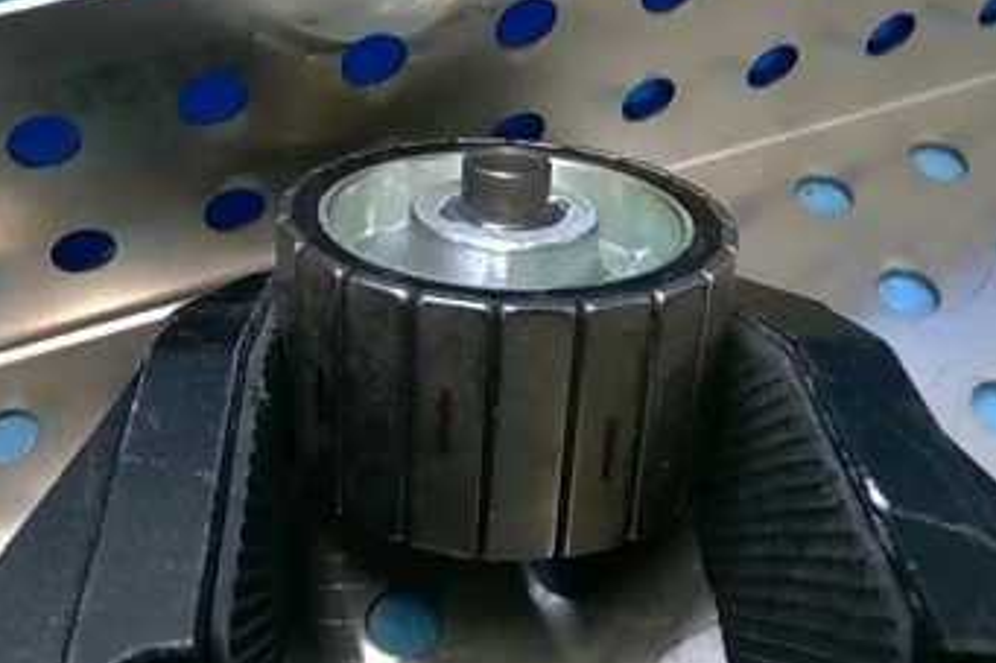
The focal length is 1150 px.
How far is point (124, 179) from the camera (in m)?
0.104
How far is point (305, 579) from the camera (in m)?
0.099
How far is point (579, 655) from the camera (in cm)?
9.2
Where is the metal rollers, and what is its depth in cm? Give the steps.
Pixel: (503, 346)
Endpoints: (288, 336), (704, 369)
Size in pixels = √((704 - 288)² + (369 - 336)²) = 417 px
Physical size ≈ 3.0 cm
Distance = focal length × physical size / size in pixels = 1150 × 3.0 / 417 = 8.3 cm
